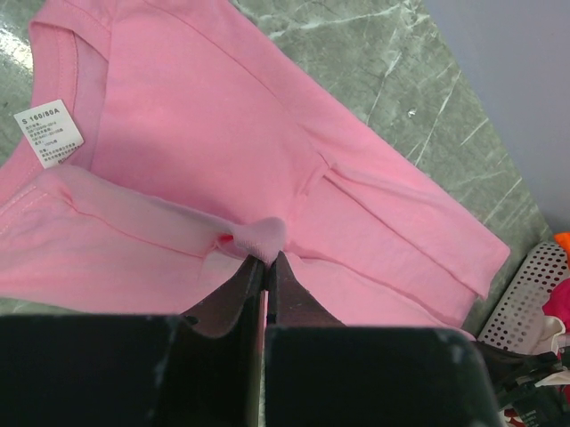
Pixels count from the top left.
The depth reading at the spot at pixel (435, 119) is 42.5 cm.
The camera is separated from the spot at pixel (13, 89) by 22.2 cm.
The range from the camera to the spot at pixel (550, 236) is 65.8 cm.
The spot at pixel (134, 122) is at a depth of 26.1 cm.
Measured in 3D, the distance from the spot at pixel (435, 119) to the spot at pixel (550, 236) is 42.9 cm.
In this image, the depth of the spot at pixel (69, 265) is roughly 25.6 cm.
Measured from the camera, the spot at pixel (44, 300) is 25.7 cm away.
